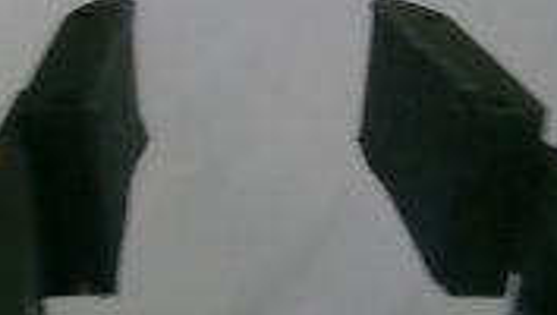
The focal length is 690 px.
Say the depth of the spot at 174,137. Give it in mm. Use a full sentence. Looking through the camera, the spot at 174,137 is about 192 millimetres away.
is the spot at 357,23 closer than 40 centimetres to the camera Yes
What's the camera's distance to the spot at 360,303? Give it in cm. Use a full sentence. The spot at 360,303 appears at a camera distance of 17.5 centimetres.
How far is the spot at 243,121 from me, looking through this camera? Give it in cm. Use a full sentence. The spot at 243,121 appears at a camera distance of 19.7 centimetres.
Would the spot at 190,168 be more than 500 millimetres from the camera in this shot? No
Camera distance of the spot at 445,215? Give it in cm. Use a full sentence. The distance between the lens and the spot at 445,215 is 8.4 centimetres.
